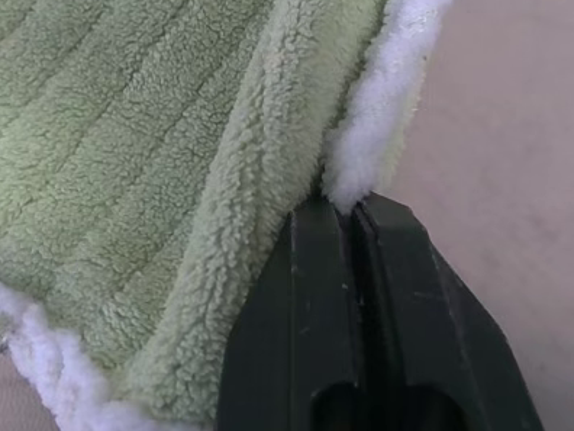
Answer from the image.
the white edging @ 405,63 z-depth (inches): 4.6
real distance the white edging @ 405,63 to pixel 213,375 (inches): 2.9
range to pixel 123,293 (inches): 3.7
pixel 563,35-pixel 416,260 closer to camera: pixel 416,260
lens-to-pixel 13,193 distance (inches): 4.0
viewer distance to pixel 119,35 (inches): 4.2
